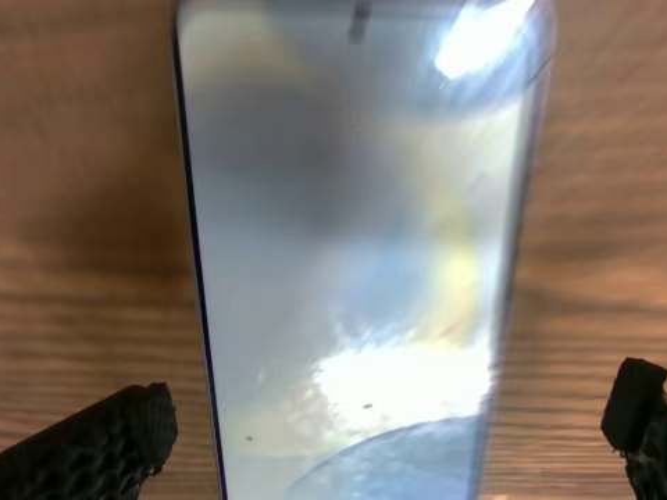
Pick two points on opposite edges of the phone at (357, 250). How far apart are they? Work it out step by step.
True span: about 7.9 cm
Edge pixels: (193, 250), (514, 250)
Span in the image = 514 - 193 = 321 px
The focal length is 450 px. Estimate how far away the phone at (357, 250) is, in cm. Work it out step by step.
Depth = focal length * true span / span in the image = 450 * 7.9 / 321 = 11.1 cm
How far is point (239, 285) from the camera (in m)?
0.11
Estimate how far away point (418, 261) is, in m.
0.11
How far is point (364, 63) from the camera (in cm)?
9.4
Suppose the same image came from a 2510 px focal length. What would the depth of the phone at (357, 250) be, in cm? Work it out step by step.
Depth = focal length * true span / span in the image = 2510 * 7.9 / 321 = 61.8 cm
